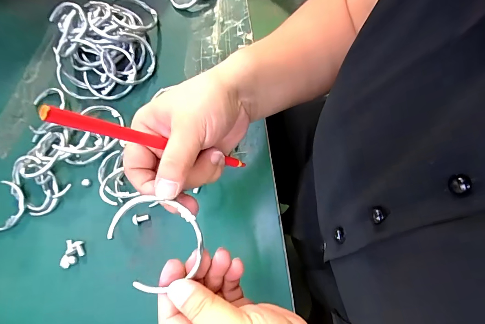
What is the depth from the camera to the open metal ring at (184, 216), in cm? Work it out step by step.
Opposite edges: (153, 195), (153, 294)
Real span across the line of sight ≈ 6.8 cm
Apparent span = 294 − 195 = 99 px
Focal length ≈ 290 px
Distance = focal length × real span / apparent span = 290 × 6.8 / 99 = 19.9 cm
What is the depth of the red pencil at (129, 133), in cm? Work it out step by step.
Opposite edges: (37, 111), (244, 163)
Real span across the line of sight ≈ 16.3 cm
Apparent span = √((244 − 37)² + (163 − 111)²) = 213 px
Distance = focal length × real span / apparent span = 290 × 16.3 / 213 = 22.2 cm
